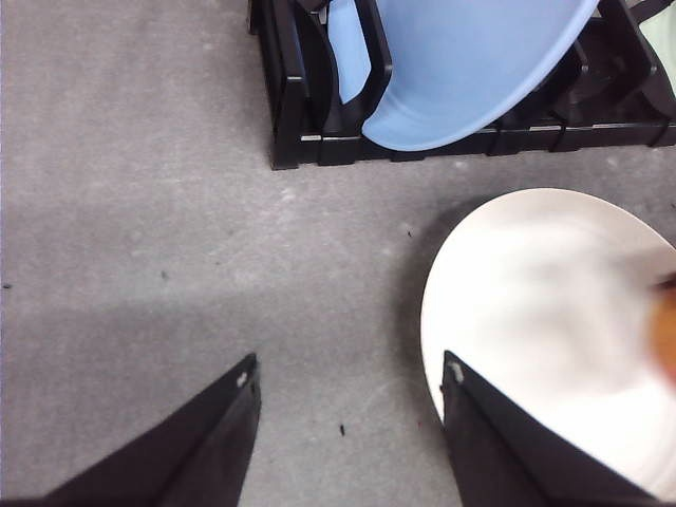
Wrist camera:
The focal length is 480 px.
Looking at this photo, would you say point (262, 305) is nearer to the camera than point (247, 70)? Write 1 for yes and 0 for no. 1
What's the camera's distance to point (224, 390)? 4.0 inches
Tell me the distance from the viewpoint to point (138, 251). 10.3 inches
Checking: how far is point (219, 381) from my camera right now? 4.2 inches
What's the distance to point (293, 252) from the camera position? 11.2 inches
